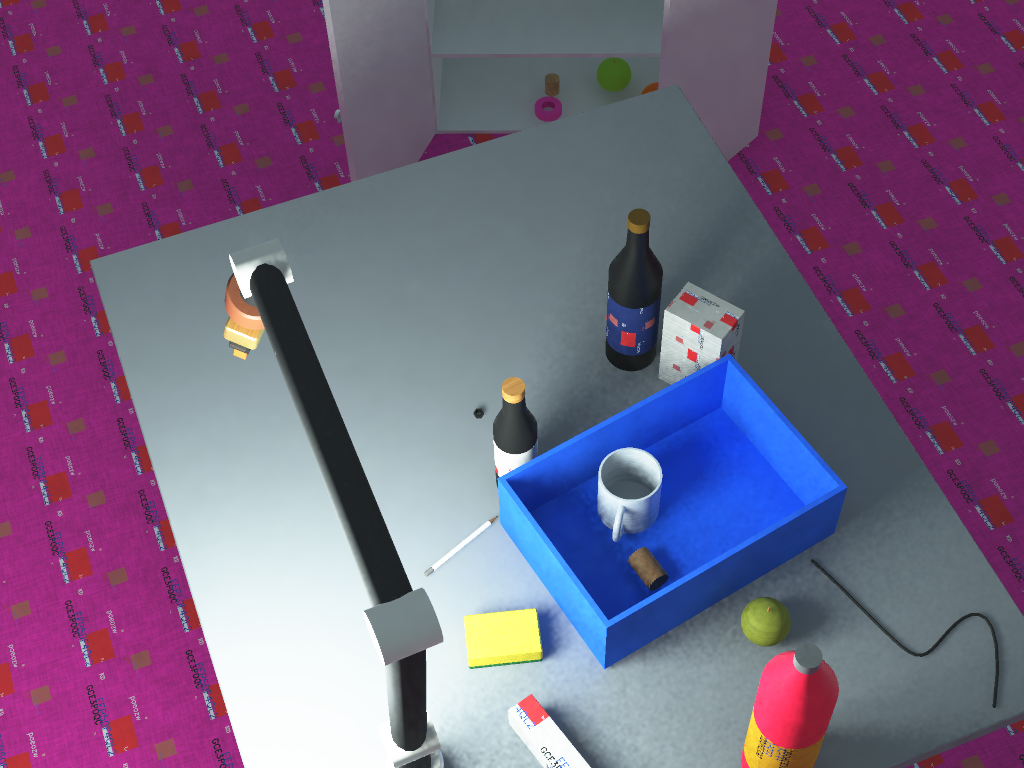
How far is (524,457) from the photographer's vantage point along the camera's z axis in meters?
2.11

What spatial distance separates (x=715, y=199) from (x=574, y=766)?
1.00m

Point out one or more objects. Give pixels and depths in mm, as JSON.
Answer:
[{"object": "cylinder", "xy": [648, 568], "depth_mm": 2084}, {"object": "box", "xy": [697, 332], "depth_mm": 2162}]

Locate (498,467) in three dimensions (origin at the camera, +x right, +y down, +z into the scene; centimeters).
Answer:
(-1.9, 11.5, 214.8)

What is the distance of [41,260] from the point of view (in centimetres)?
346.4

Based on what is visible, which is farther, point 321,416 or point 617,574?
point 617,574

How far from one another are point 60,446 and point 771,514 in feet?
5.35

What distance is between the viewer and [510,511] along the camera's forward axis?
6.859 ft

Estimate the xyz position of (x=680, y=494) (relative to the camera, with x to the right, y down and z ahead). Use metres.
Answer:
(0.236, 0.155, 2.186)

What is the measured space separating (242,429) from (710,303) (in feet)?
2.29

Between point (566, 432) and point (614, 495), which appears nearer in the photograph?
point (614, 495)

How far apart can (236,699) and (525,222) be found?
89.5cm

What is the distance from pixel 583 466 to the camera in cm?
216.5

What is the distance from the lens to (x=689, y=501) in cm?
217.9

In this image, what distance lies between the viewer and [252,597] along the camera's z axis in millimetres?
2112

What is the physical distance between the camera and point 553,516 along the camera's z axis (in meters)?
2.17

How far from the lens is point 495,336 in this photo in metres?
2.36

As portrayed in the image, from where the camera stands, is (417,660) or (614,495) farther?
(614,495)
